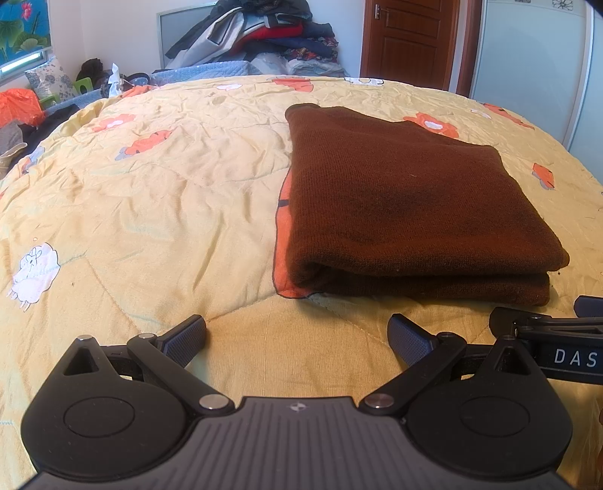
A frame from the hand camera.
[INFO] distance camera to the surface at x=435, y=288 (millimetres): 151
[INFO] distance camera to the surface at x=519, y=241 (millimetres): 142
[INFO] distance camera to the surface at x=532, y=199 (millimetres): 250
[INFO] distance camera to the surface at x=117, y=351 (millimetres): 83
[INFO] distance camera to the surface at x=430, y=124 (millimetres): 398
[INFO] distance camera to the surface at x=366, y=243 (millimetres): 150
